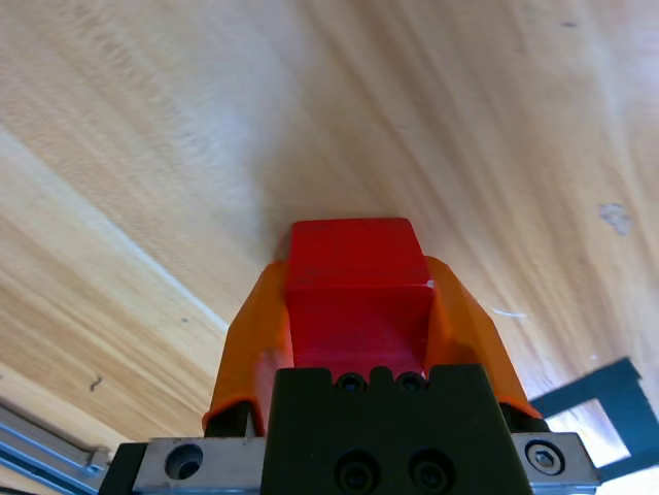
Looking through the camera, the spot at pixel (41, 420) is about 19cm away.
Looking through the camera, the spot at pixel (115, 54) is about 11cm away.
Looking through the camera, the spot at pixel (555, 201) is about 14cm away.
